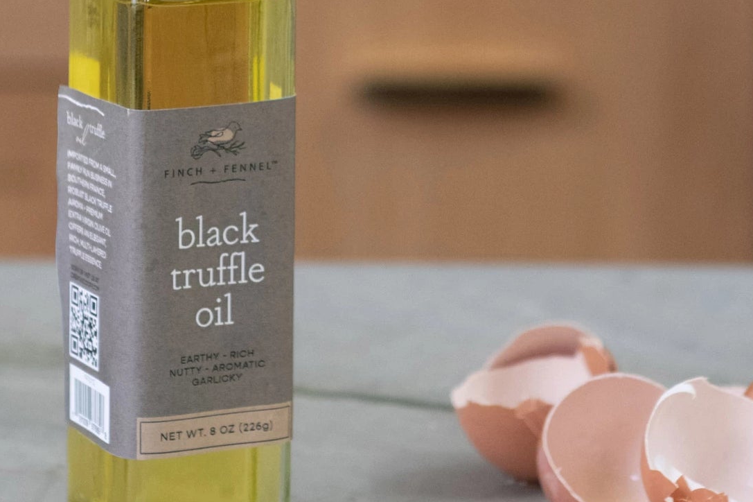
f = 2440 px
**open gripper how much for the gray label? Report lengths in centimetres. Return JSON.**
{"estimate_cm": 5.6}

**How far is the gray label located at (176,274) to the brown eggshell located at (729,481)? Report lengths in centimetres. Return JSON.**
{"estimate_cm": 15.1}

